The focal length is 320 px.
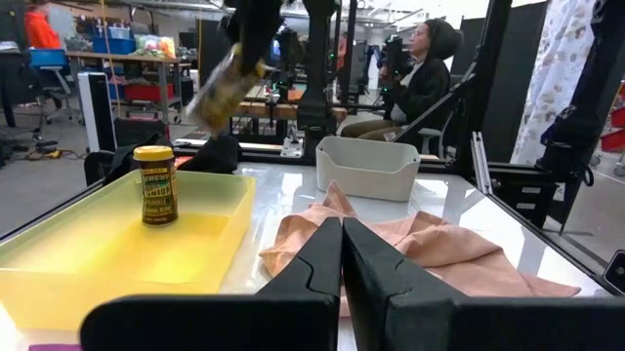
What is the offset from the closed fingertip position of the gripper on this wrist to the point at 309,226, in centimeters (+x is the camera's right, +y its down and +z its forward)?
(-1.8, 4.3, 30.0)

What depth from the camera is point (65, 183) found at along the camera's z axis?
103.28 inches

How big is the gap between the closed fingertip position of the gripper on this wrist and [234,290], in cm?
27.7

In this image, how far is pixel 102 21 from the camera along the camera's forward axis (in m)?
3.535

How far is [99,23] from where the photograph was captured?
358.8cm

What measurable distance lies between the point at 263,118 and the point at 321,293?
183.1 cm

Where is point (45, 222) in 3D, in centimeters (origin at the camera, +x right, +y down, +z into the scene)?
(-27.5, 4.5, 31.9)

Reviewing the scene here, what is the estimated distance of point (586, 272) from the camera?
1.356ft

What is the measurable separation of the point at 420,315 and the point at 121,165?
59.4cm

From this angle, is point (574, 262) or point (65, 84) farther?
point (65, 84)

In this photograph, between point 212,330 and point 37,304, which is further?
point 37,304

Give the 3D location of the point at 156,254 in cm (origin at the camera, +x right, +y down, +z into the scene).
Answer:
(-19.8, 9.6, 39.3)

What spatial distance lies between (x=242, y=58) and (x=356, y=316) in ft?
1.155

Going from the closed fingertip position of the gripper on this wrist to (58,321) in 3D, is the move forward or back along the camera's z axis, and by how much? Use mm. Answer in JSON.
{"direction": "forward", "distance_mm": 173}

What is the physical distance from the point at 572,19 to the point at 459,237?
1.965 m

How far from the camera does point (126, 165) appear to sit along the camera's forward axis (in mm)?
536

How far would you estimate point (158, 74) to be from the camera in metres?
3.948

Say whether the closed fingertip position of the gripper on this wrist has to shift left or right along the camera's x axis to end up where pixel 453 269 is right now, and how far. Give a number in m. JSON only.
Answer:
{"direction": "right", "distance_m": 0.164}

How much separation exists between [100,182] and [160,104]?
158.59 inches

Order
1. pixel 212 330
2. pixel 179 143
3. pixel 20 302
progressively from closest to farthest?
pixel 212 330 → pixel 20 302 → pixel 179 143

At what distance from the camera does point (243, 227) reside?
1.462ft

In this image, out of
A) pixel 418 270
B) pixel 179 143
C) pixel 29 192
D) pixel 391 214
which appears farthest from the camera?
pixel 29 192

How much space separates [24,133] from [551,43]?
4.859 m

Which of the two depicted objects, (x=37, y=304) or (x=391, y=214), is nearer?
(x=37, y=304)

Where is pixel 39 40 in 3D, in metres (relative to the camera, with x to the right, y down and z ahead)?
(-2.948, -1.482, 3.356)

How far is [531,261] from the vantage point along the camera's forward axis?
436 millimetres

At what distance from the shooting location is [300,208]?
551 mm
